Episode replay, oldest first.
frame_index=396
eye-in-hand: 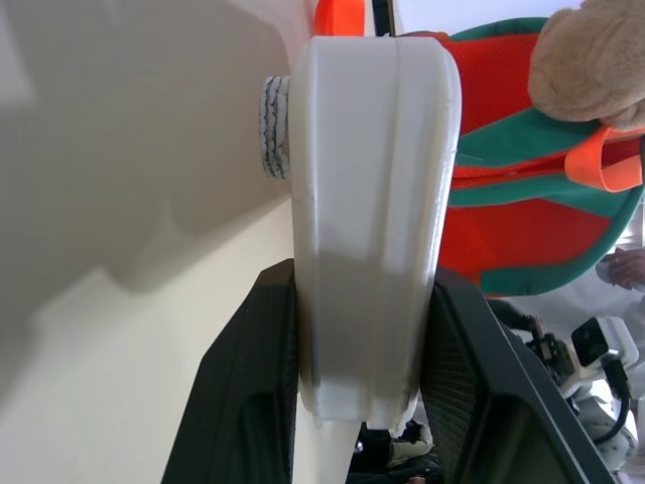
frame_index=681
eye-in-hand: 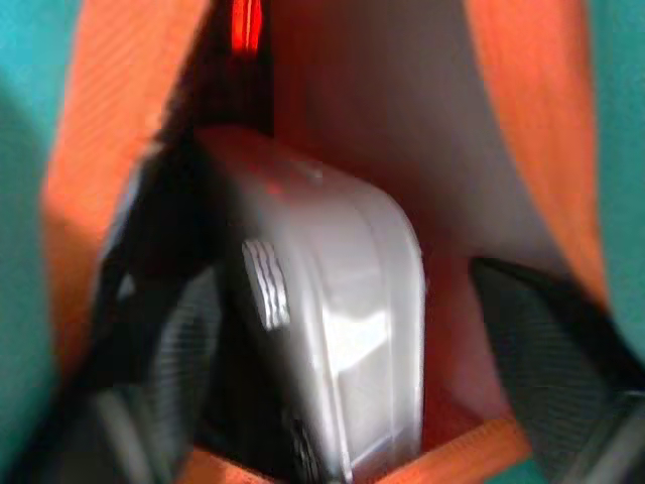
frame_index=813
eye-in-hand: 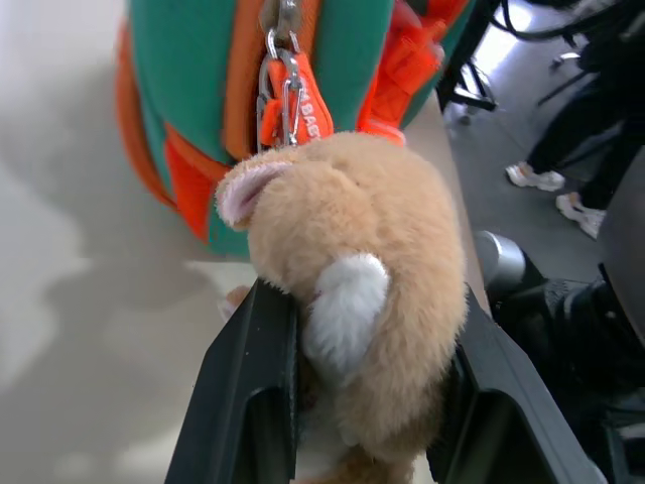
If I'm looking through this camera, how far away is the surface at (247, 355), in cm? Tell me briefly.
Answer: 6 cm or so.
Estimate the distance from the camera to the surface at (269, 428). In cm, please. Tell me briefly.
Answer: Roughly 6 cm.
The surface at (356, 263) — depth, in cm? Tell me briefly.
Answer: The camera is 6 cm from the surface at (356, 263).
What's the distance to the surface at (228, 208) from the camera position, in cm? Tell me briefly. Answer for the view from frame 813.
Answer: Estimated at 8 cm.
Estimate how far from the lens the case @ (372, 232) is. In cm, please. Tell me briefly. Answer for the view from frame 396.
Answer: The camera is 7 cm from the case @ (372, 232).
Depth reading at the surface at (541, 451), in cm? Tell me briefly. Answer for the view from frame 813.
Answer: Roughly 5 cm from the viewpoint.
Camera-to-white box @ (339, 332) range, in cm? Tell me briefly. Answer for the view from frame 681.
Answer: It's roughly 7 cm from the lens.
